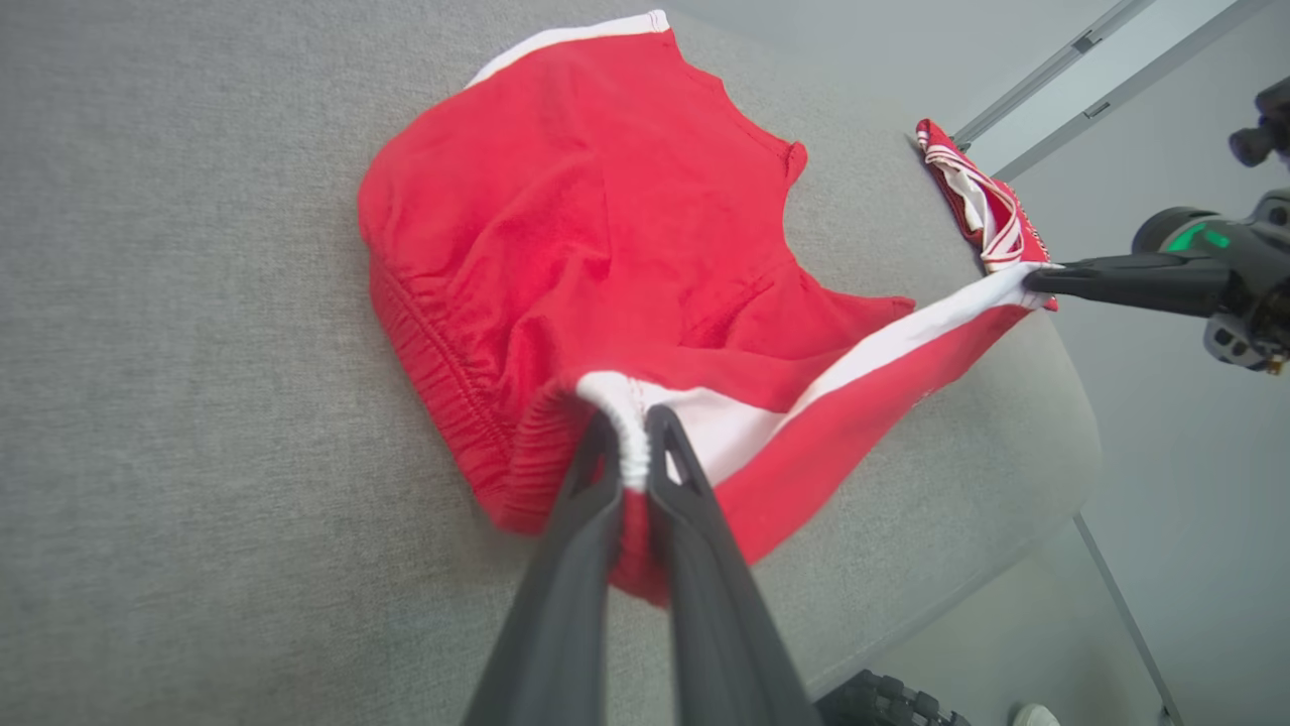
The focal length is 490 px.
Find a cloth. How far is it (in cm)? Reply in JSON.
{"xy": [996, 228], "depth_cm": 45.7}
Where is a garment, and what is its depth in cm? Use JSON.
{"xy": [593, 285], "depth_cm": 20.0}
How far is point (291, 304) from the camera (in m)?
0.16
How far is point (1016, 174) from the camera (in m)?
0.95
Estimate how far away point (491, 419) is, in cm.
15.7
